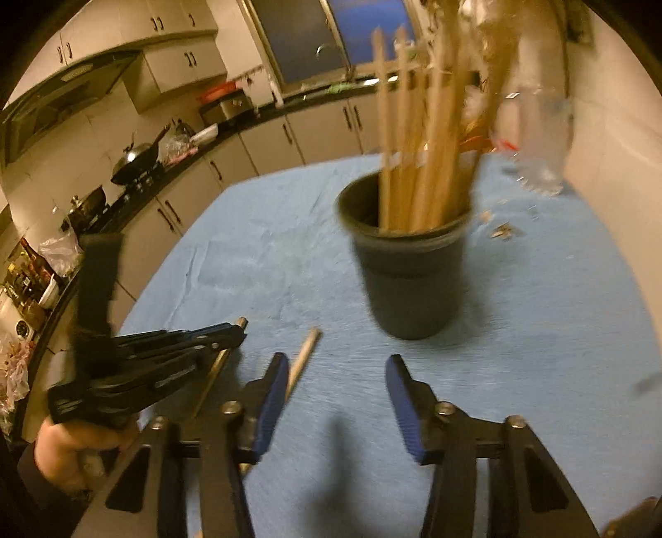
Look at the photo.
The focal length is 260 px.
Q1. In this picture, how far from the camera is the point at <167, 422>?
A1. Around 6.6 cm.

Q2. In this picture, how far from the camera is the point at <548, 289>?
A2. Around 16.8 cm.

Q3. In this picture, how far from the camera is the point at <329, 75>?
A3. Around 137.7 cm.

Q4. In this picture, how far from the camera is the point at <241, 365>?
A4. Around 20.8 cm.

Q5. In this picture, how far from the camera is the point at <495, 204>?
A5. Around 25.6 cm.

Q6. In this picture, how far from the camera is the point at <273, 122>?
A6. Around 120.4 cm.

